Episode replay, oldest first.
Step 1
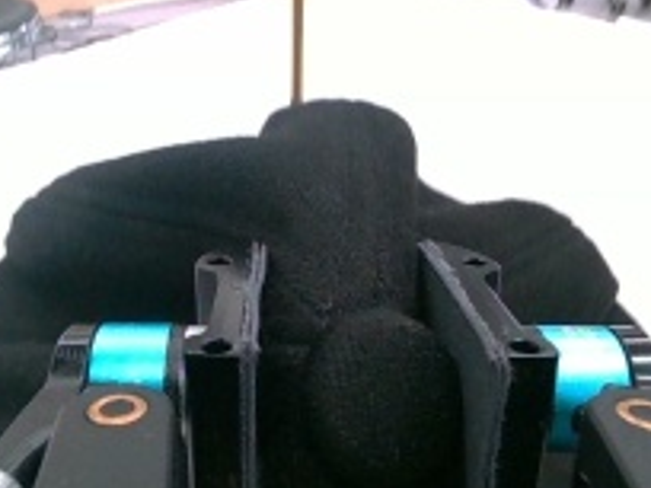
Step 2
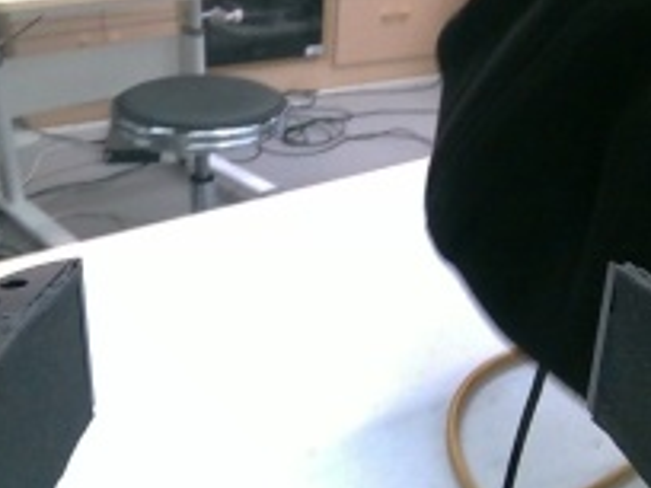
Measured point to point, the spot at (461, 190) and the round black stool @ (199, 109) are 104.1 cm apart.
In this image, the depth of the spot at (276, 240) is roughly 46.3 cm.
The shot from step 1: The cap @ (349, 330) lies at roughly 9.6 cm from the camera.
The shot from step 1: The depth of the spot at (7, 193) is 35.3 cm.
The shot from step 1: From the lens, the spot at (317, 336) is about 10.1 cm away.
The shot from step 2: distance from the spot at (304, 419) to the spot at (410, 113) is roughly 262.4 cm
